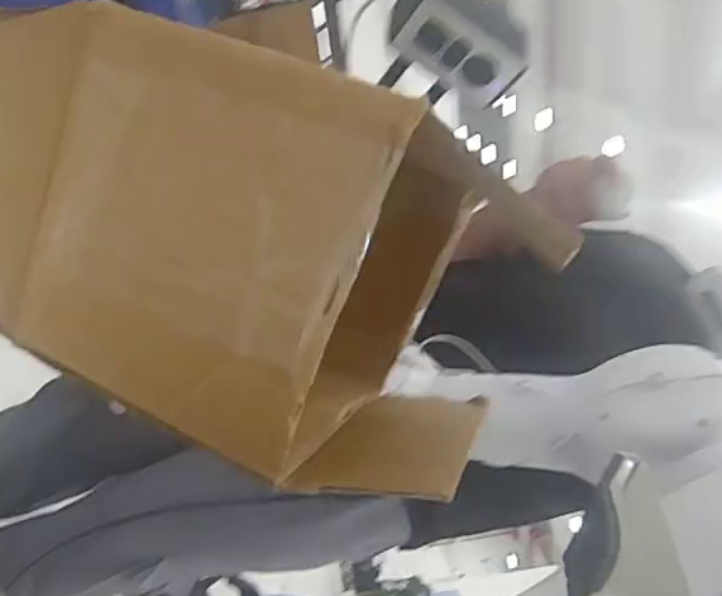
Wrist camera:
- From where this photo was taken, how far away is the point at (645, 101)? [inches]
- 267.1 inches from the camera.
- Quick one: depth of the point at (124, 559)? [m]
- The depth is 0.763 meters.
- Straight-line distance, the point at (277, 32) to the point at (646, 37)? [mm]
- About 6940 millimeters apart.
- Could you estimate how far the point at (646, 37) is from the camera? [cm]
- I'd say 672.2 centimeters.
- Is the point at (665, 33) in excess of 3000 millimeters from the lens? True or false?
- true
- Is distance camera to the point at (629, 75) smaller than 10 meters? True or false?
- true
